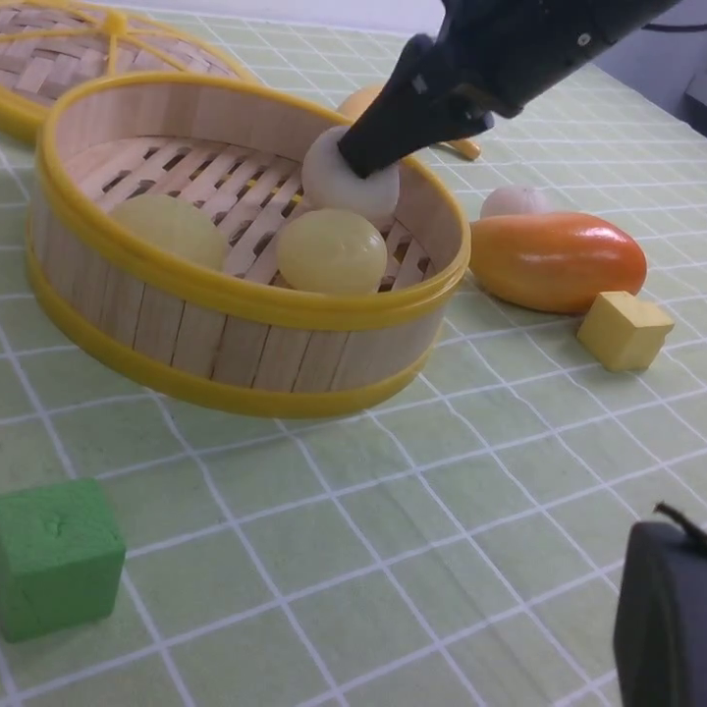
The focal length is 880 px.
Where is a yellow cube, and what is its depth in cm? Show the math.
Pixel: (627, 325)
Edges: (587, 312), (658, 352)
Apparent size = sqrt((658 - 587)^2 + (352 - 312)^2) = 81 px
True size ≈ 4.9 cm
Depth = focal length * true size / apparent size = 880 * 4.9 / 81 = 53.2 cm
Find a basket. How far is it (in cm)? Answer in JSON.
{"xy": [252, 347], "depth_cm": 38.1}
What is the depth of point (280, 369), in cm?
39.1
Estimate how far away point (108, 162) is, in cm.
47.8
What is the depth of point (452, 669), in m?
0.326
